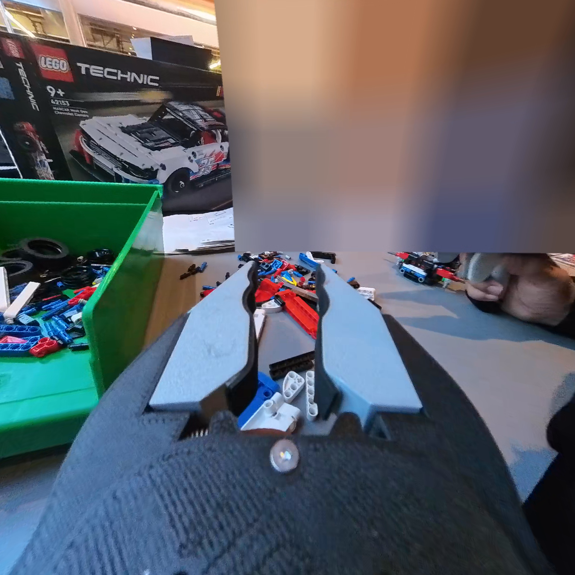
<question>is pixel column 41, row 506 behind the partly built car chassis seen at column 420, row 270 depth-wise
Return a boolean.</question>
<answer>false</answer>
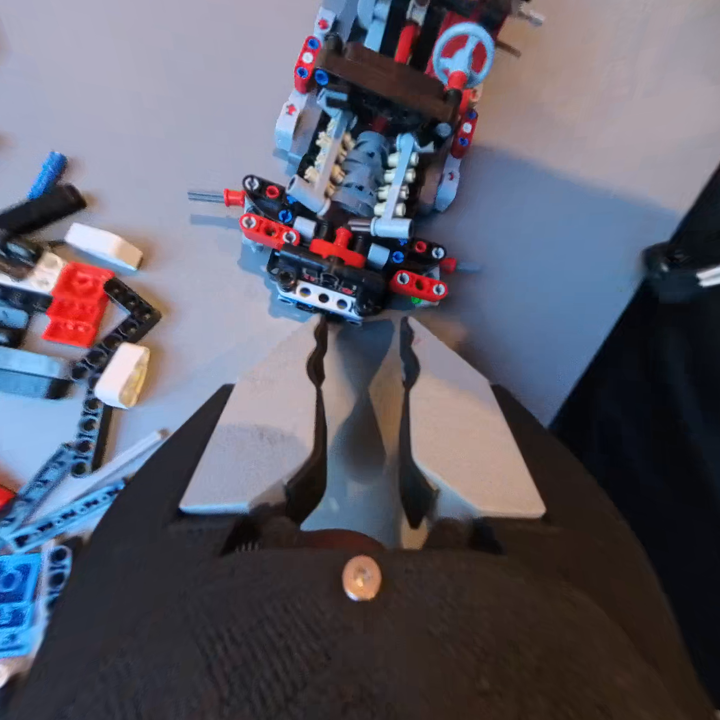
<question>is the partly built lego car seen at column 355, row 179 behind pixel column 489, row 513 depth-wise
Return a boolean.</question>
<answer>true</answer>
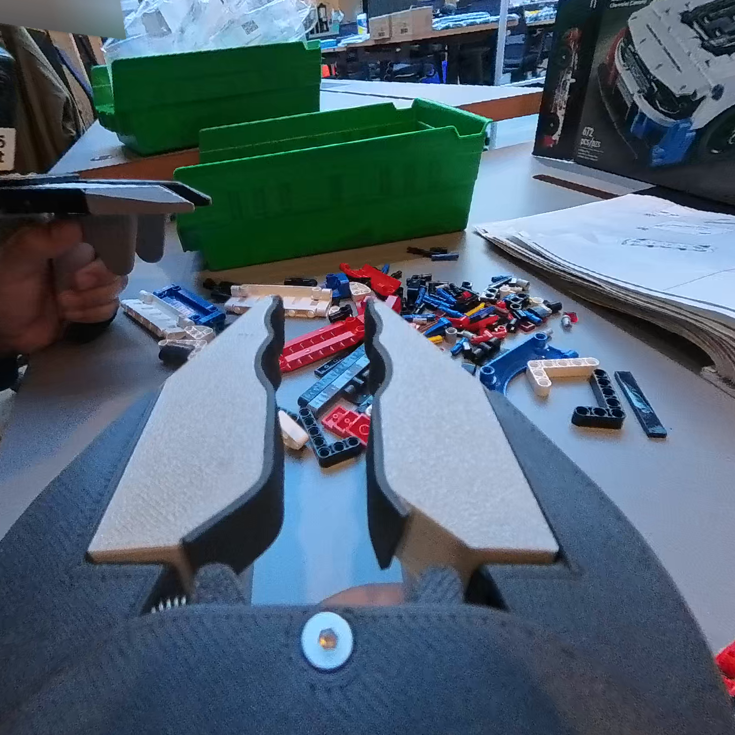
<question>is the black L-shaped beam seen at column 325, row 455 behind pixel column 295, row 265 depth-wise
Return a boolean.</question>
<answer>false</answer>
